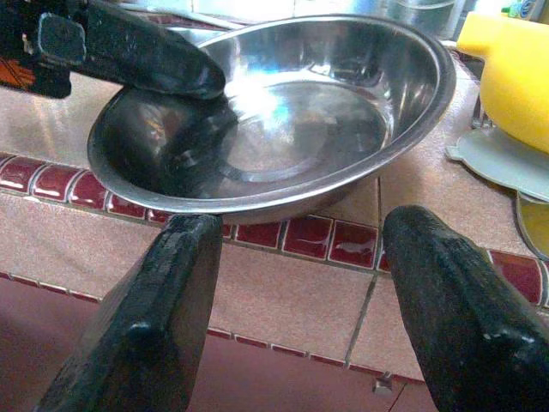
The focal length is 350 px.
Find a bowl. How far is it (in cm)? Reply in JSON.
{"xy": [300, 111], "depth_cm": 19.7}
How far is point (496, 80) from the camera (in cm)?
17.5
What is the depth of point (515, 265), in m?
0.131
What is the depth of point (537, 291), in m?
0.126
